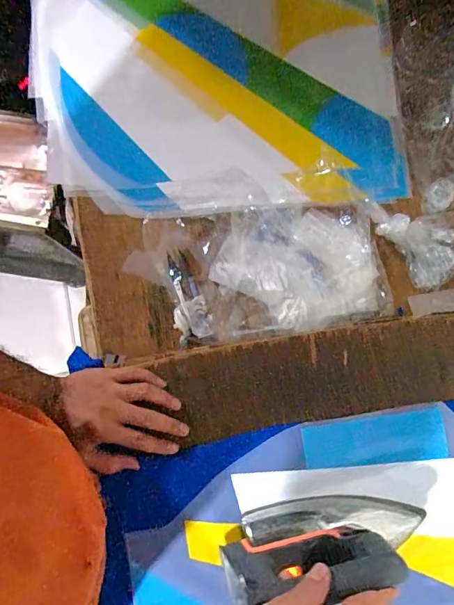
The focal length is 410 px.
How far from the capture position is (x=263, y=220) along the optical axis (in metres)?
0.567

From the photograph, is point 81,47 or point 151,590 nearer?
point 151,590

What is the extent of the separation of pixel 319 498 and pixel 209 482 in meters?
0.129

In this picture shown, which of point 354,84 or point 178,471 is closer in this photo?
point 178,471

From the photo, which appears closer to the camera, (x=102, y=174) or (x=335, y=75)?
(x=102, y=174)

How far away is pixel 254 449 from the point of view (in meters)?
0.488

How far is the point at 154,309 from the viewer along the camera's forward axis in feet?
1.803

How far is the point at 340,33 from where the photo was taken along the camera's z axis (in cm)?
67.3

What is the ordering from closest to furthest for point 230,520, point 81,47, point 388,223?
point 230,520, point 388,223, point 81,47

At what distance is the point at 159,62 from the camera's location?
1.881 feet

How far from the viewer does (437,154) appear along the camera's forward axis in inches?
22.84

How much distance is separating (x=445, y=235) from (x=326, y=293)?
187 millimetres

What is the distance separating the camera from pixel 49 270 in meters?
1.372

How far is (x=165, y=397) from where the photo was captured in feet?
1.581

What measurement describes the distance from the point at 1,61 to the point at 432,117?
1.063m

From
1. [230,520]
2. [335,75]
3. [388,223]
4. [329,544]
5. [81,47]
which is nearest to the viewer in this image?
[329,544]

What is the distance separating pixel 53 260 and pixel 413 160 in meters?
1.121

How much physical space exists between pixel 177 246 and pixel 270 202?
142mm

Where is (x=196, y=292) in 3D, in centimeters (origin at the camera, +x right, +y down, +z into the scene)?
(-4.1, -1.4, 55.3)

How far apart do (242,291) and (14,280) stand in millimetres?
1112

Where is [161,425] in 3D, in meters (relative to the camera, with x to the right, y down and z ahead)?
(-0.076, 0.143, 0.476)

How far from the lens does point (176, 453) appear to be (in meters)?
0.489

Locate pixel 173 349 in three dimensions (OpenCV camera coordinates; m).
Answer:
(-0.070, 0.062, 0.545)
